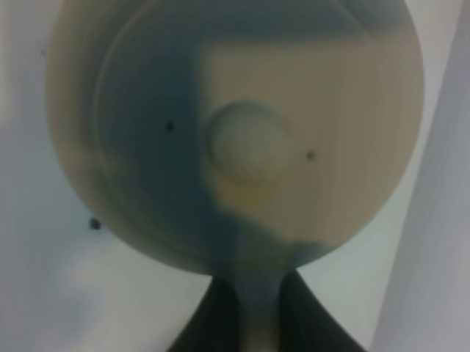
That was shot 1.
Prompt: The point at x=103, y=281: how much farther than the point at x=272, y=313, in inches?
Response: Approximately 4.2 inches

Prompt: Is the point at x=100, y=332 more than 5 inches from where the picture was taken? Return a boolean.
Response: True

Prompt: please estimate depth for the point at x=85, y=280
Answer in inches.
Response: Approximately 8.3 inches

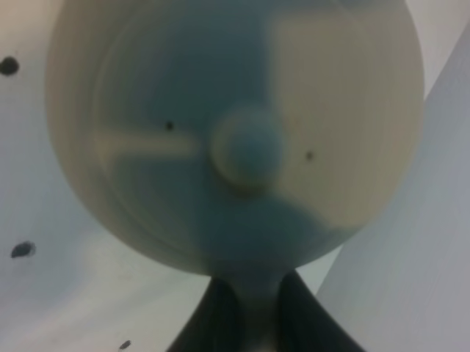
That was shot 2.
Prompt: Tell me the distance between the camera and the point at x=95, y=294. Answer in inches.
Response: Approximately 8.9 inches

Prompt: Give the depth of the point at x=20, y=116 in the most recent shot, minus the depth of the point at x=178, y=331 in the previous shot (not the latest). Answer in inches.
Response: -4.7 inches

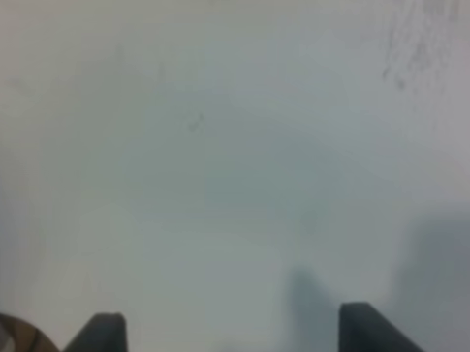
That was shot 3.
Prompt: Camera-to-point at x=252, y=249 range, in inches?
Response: Approximately 12.6 inches

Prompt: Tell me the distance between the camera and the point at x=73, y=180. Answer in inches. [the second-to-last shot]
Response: Approximately 6.9 inches

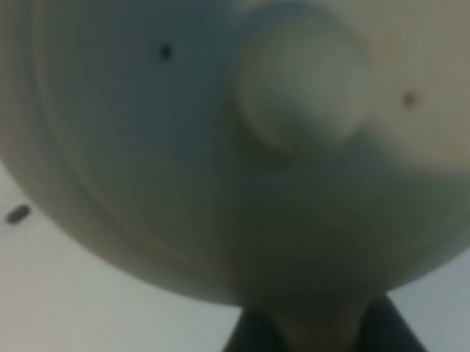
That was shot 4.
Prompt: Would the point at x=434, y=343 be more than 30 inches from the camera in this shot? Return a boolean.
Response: False

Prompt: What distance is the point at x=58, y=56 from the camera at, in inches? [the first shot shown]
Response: Approximately 6.6 inches

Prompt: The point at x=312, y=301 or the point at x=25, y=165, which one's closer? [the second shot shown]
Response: The point at x=312, y=301

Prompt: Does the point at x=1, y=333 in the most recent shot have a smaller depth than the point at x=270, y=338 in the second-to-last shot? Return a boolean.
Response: True

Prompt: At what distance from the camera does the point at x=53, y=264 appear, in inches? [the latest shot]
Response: Approximately 9.7 inches

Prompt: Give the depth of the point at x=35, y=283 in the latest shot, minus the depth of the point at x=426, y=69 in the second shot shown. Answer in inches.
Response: -2.6 inches

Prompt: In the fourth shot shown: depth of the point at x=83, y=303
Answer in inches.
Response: Approximately 10.8 inches

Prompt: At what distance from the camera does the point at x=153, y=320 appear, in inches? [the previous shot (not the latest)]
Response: Approximately 12.0 inches

